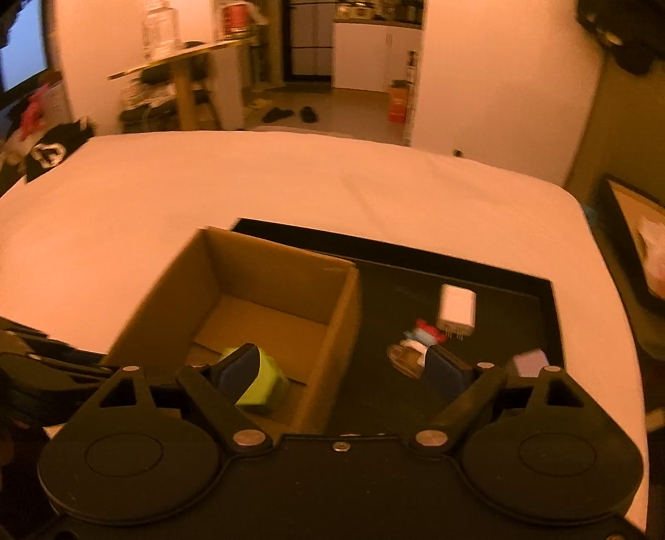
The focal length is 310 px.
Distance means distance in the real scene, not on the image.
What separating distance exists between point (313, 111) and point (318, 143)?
60.93 inches

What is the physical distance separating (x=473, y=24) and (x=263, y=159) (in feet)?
3.896

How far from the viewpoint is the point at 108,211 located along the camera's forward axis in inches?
18.34

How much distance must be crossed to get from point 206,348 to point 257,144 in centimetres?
50.9

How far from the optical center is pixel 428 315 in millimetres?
320

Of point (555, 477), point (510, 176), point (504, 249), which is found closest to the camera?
point (555, 477)

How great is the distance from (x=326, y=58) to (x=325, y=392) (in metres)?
3.209

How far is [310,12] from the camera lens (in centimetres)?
218.4

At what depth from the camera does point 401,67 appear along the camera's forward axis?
206.9cm

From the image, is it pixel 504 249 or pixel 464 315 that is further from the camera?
pixel 504 249

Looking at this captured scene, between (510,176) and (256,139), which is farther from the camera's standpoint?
(256,139)

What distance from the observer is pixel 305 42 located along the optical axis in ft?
8.005

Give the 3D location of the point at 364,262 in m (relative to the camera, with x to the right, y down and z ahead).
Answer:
(0.026, -0.014, 0.369)

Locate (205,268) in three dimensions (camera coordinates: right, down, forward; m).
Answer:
(-0.131, -0.006, 0.278)

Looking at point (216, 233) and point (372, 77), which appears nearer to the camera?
point (216, 233)

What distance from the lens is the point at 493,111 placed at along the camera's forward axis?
1215 mm

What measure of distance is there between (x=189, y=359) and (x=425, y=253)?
27.5 centimetres

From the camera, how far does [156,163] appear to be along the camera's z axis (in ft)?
1.943

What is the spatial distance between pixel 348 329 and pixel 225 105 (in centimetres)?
182.6

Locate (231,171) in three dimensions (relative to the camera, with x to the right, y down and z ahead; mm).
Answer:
(-212, -196, 544)

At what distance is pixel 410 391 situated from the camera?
0.264m

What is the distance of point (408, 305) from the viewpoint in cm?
32.8

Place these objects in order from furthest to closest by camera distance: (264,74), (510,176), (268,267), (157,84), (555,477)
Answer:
(264,74), (157,84), (510,176), (268,267), (555,477)
